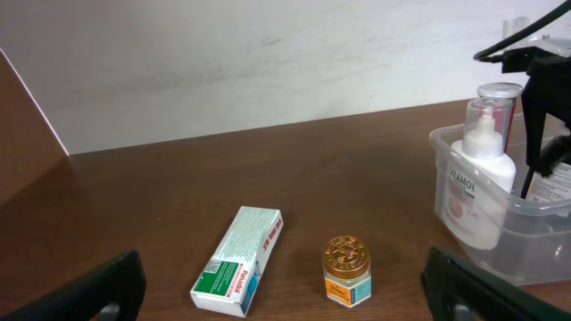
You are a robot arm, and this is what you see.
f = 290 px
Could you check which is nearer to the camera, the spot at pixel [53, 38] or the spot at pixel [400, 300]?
the spot at pixel [400, 300]

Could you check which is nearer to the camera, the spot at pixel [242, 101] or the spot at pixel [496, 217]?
the spot at pixel [496, 217]

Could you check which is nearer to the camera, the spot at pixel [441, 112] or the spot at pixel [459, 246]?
the spot at pixel [459, 246]

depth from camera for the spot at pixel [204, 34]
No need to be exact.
0.55 meters

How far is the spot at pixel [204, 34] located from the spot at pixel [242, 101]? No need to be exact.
0.14 meters

